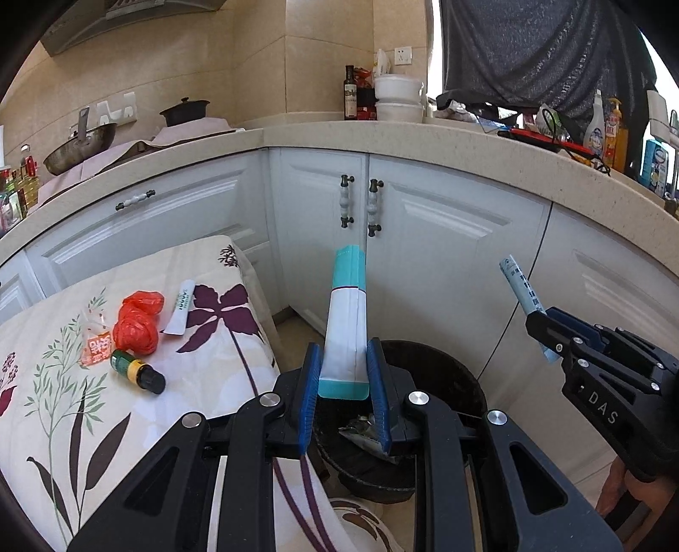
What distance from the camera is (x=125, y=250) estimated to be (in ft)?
1.702

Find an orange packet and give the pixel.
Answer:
[97,346]

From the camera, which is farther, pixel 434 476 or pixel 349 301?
pixel 349 301

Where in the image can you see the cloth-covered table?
(63, 403)

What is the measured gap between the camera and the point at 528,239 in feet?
1.012

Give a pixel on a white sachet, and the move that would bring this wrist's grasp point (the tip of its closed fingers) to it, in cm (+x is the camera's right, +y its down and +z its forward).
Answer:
(182,308), offset (-17.5, -1.0, 11.4)

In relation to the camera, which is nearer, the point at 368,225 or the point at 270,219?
the point at 368,225

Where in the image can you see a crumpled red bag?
[138, 320]

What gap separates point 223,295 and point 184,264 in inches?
5.15

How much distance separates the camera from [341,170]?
0.529 meters

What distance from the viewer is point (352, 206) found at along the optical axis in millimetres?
551

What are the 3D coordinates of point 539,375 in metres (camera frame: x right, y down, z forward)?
(0.359, 0.165, 0.357)

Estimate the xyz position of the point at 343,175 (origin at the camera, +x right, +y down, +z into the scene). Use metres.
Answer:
(0.000, -0.221, 0.495)

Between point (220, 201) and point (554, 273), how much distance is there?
0.810m

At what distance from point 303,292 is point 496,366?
26.53 inches

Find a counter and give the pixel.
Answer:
(425, 131)

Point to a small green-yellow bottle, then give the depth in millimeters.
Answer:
(135, 370), 160 millimeters

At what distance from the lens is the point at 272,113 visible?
0.786 metres

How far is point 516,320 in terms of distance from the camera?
0.369 meters

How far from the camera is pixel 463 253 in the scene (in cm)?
40.7

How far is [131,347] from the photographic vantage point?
7.06 inches

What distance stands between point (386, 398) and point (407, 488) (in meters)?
0.271
